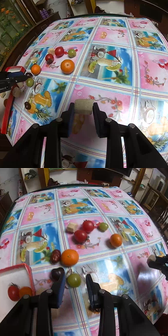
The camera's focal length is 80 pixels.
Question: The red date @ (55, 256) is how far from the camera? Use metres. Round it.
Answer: Relative to the camera, the red date @ (55, 256) sits at a depth of 0.15 m.

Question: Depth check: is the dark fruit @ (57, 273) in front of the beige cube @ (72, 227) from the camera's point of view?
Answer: yes

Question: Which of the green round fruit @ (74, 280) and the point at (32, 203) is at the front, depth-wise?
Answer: Between the green round fruit @ (74, 280) and the point at (32, 203), the lens is nearest to the green round fruit @ (74, 280).

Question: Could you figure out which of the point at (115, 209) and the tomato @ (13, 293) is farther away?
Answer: Comparing the point at (115, 209) with the tomato @ (13, 293), the object at greater depth is the point at (115, 209).

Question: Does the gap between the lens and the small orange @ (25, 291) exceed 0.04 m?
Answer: yes

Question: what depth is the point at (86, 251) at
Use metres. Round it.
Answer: Judging by eye, the point at (86, 251) is 0.18 m from the camera.

